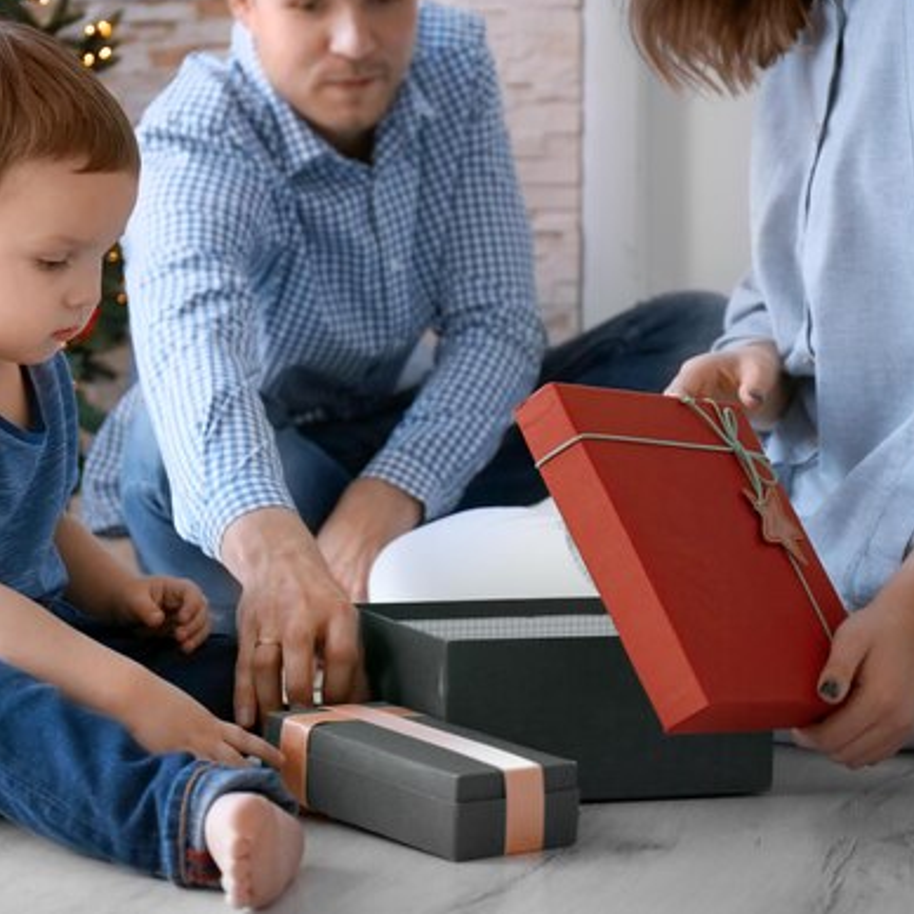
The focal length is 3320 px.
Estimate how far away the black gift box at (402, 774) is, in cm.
198.1
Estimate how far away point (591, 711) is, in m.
2.093
